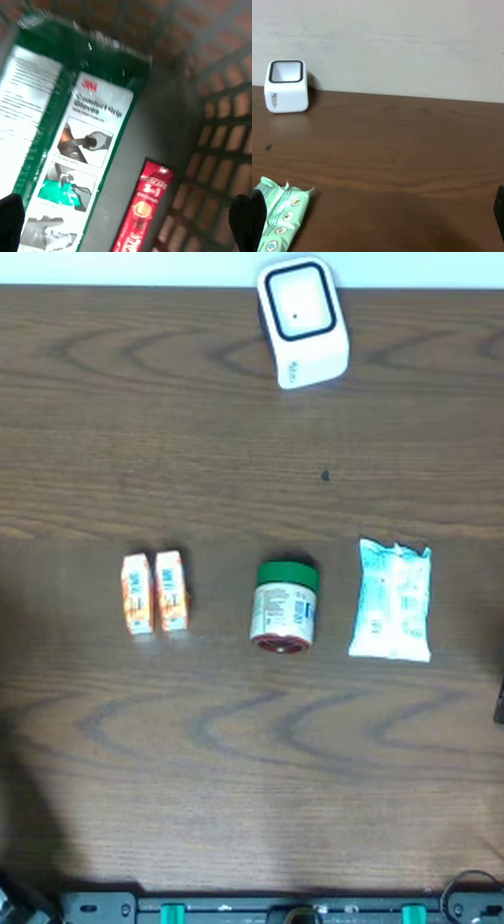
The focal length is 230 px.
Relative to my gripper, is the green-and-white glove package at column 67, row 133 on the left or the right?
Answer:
Going by the photo, left.
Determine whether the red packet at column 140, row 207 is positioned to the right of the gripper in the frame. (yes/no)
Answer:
Yes.
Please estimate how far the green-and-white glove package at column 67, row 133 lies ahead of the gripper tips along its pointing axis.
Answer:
Around 13.7 centimeters forward.
